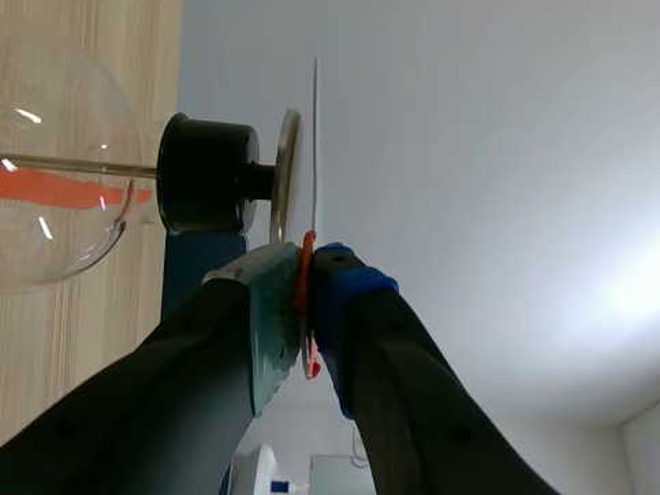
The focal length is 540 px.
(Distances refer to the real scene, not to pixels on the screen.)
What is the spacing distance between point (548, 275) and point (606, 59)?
770mm

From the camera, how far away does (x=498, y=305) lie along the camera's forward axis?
1773 mm

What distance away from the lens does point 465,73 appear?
105.0cm

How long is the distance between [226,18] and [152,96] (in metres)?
0.57

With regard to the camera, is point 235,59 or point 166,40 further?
point 235,59

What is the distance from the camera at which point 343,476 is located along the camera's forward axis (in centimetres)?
264.5

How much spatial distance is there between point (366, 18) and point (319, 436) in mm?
2161

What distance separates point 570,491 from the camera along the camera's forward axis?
97.07 inches

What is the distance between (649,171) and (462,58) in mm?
580

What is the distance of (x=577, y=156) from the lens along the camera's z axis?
1.21 metres

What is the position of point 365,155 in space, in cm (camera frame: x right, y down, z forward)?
(8.3, -21.4, 124.2)

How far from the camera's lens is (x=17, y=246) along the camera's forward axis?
0.940ft

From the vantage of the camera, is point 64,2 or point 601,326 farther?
point 601,326

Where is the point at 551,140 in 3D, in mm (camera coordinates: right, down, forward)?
(497, -241, 1175)

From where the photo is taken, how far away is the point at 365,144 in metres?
1.21

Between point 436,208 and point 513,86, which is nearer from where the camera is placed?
point 513,86

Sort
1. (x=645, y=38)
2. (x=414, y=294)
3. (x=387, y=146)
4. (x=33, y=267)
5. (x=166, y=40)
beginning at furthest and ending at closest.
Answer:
(x=414, y=294) > (x=387, y=146) > (x=645, y=38) > (x=166, y=40) > (x=33, y=267)

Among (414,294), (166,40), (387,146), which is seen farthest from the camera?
(414,294)

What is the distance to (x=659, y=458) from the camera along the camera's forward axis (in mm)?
2314

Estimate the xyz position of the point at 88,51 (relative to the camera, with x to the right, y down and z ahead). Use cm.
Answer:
(-15.5, -12.6, 35.0)

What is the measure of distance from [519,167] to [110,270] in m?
1.06

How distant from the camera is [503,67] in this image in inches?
40.73

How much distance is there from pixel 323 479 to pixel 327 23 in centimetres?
228.2
